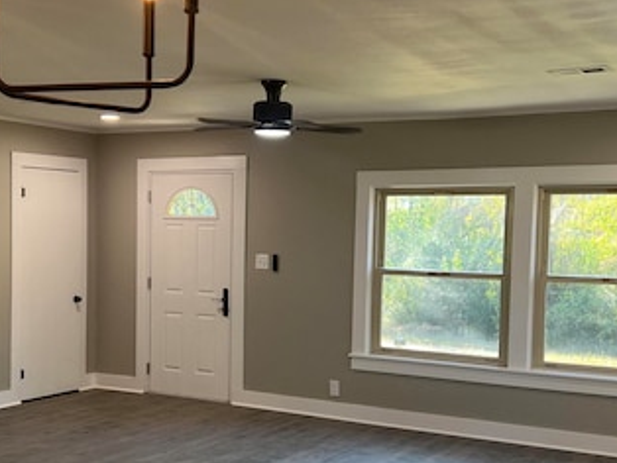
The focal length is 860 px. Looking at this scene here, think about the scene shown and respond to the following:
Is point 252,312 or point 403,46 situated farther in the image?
point 252,312

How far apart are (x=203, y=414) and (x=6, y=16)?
422 cm

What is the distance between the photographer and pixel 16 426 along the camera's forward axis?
639cm

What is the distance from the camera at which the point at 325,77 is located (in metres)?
5.04

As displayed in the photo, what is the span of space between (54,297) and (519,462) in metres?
4.21

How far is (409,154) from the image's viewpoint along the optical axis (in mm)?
6823

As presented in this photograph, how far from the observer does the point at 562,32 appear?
3896 mm

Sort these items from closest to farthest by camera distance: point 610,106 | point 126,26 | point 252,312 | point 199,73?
1. point 126,26
2. point 199,73
3. point 610,106
4. point 252,312

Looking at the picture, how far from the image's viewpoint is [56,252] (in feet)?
25.0

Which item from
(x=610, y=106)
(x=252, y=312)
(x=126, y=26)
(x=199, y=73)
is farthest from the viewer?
(x=252, y=312)

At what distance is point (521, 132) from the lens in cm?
643

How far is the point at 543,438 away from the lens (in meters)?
6.32

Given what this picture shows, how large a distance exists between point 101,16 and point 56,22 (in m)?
0.25

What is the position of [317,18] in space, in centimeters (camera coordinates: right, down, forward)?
(3, -88, 363)

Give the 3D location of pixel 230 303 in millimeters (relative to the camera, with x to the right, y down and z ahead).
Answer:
(-687, 634, 7524)

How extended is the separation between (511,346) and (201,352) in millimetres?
2762

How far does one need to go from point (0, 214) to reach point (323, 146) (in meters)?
2.74

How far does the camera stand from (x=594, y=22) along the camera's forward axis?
372 cm

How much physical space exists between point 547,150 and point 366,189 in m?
1.41

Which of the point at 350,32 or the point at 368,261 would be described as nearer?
the point at 350,32

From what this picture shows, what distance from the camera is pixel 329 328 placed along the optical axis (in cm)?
709

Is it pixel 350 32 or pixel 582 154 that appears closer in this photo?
pixel 350 32

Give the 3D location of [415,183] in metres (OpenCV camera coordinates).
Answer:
(0.82, -0.37, 6.79)
